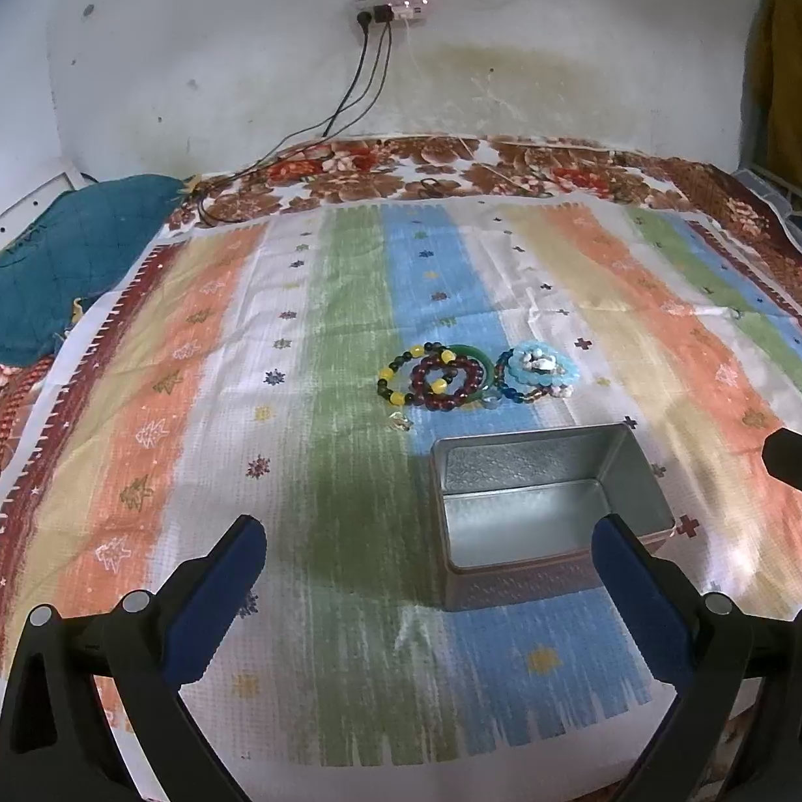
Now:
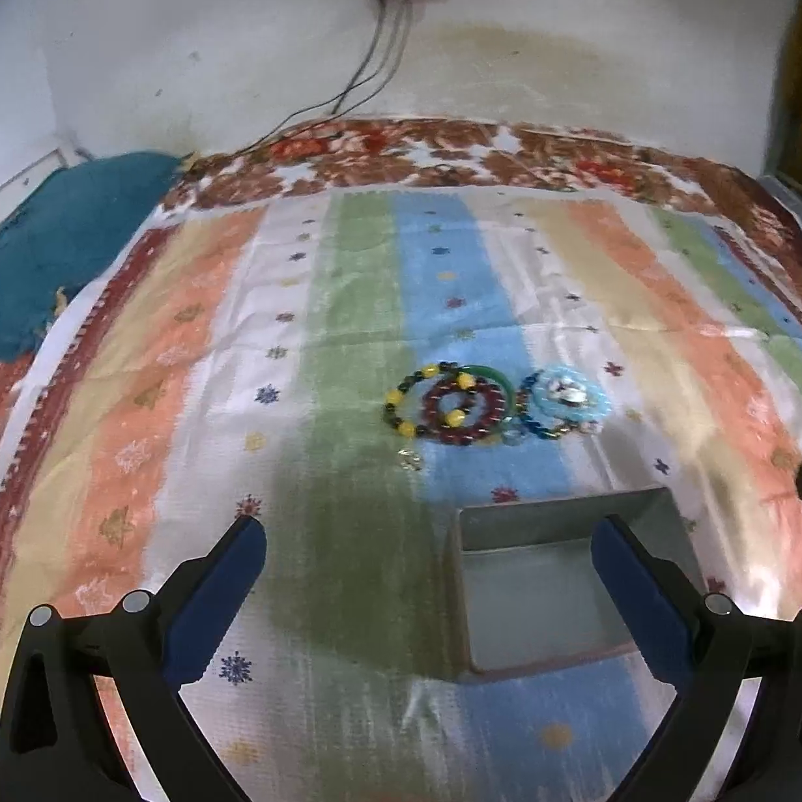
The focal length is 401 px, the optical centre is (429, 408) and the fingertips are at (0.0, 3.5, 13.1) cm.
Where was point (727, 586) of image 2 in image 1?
[700, 524]
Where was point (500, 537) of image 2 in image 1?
[479, 476]
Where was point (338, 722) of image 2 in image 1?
[335, 645]
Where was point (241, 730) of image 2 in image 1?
[245, 660]
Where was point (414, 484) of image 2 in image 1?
[403, 441]
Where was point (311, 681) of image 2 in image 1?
[311, 609]
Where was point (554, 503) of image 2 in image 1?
[521, 437]
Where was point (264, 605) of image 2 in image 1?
[271, 544]
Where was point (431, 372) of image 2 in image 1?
[418, 352]
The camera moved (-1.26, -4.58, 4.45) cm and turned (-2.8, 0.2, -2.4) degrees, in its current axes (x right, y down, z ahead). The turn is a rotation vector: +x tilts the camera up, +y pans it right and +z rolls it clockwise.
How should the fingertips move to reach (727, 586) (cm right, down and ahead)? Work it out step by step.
In image 1: (700, 524)
Lens distortion: too large to triangulate
Depth ≈ 22.0 cm
Right of the camera ≈ 22.7 cm
Down from the camera ≈ 13.6 cm
Offset = (right, down, depth) - fingertips = (22.7, 13.6, 22.0) - (0.0, 3.5, 13.1) = (22.7, 10.1, 8.9) cm
Would the fingertips close on that exact spot? no
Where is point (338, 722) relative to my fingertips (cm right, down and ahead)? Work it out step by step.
In image 1: (335, 645)
Lens distortion: too large to triangulate
Depth ≈ 17.3 cm
Right of the camera ≈ -5.2 cm
Down from the camera ≈ 17.9 cm
Offset = (right, down, depth) - fingertips = (-5.2, 17.9, 17.3) - (0.0, 3.5, 13.1) = (-5.2, 14.4, 4.2) cm
Would the fingertips close on that exact spot? no
